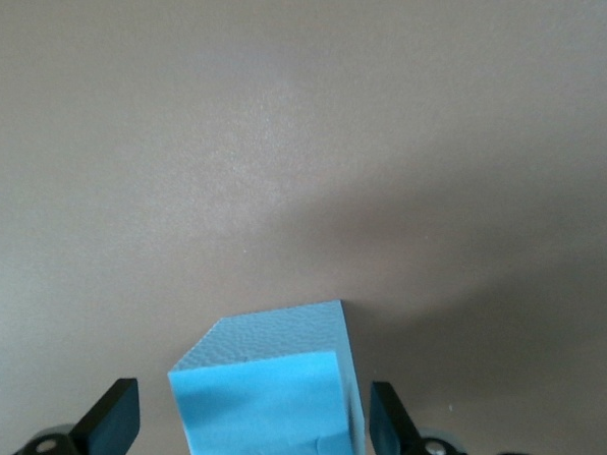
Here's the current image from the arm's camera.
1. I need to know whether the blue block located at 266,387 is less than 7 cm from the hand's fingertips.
yes
